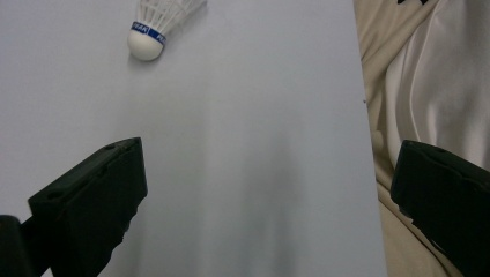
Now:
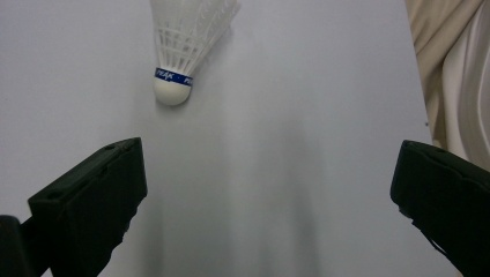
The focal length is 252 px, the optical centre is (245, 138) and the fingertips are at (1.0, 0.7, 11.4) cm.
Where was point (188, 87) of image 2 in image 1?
[161, 45]
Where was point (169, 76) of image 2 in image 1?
[143, 29]
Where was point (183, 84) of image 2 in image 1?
[156, 40]
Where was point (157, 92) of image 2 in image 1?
[132, 45]
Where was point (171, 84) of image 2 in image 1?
[146, 38]
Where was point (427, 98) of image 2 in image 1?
[372, 96]
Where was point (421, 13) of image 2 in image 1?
[372, 27]
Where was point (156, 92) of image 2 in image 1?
[131, 45]
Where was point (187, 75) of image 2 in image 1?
[161, 33]
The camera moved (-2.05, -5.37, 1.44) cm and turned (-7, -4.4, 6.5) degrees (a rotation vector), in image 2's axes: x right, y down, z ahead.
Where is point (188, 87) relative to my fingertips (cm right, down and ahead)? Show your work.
In image 1: (161, 45)
Lens distortion: small
Corrected for the turn = (161, 45) rotated by (7, 4.4, -6.5) degrees = (166, 21)
Parallax in y = 21 - 87 = -66 px
Pixels from centre = 21 - 138 = -117 px
Depth = (focal length * move down - pixels from centre * move ahead) / parallax = (252 * (-5.37) - (-117) * 1.44) / (-66) = (-1353.24 - (-168.48)) / (-66) = -1184.76 / (-66) = 18.0 cm
Right of the camera = (x - centre x) * depth / focal length = (188 - 245) * 18.0 / 252 = -4.1 cm
Down from the camera = (y - centre y) * depth / focal length = (87 - 138) * 18.0 / 252 = -3.6 cm
Offset = (right, down, depth) - fingertips = (-4.1, -3.6, 18.0) - (1.0, 0.7, 11.4) = (-5.1, -4.3, 6.6) cm
Would the fingertips close on that exact spot? no
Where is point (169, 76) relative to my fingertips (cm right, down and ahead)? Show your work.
In image 1: (143, 29)
Lens distortion: small
Corrected for the turn = (143, 29) rotated by (7, 4.4, -6.5) degrees = (146, 6)
Parallax in y = 6 - 76 = -70 px
Pixels from centre = 6 - 138 = -132 px
Depth = (focal length * move down - pixels from centre * move ahead) / parallax = (252 * (-5.37) - (-132) * 1.44) / (-70) = (-1353.24 - (-190.08)) / (-70) = -1163.16 / (-70) = 16.6 cm
Right of the camera = (x - centre x) * depth / focal length = (169 - 245) * 16.6 / 252 = -5.0 cm
Down from the camera = (y - centre y) * depth / focal length = (76 - 138) * 16.6 / 252 = -4.1 cm
Offset = (right, down, depth) - fingertips = (-5.0, -4.1, 16.6) - (1.0, 0.7, 11.4) = (-6.0, -4.8, 5.2) cm
Would the fingertips close on that exact spot? no
